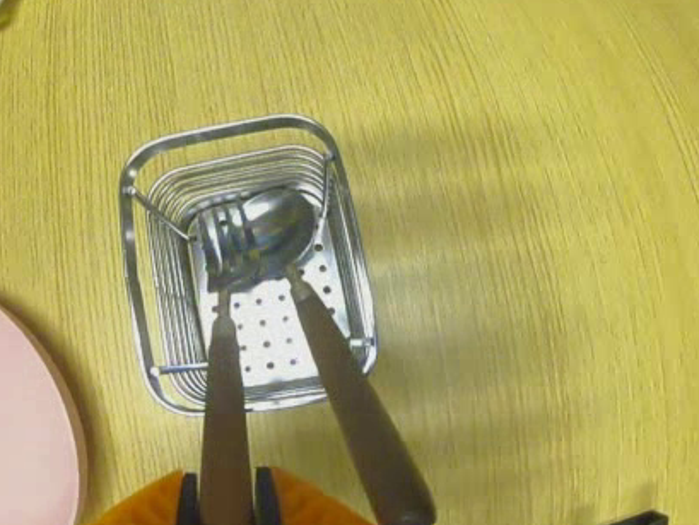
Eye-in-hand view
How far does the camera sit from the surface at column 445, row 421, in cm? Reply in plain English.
The surface at column 445, row 421 lies at roughly 24.7 cm from the camera.
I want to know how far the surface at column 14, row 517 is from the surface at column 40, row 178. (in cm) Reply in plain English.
Going straight from the surface at column 14, row 517 to the surface at column 40, row 178 covers 21.9 cm.
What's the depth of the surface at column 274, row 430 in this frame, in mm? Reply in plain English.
The surface at column 274, row 430 appears at a camera distance of 247 mm.
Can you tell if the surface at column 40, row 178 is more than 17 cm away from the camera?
yes
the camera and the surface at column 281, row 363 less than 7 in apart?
no
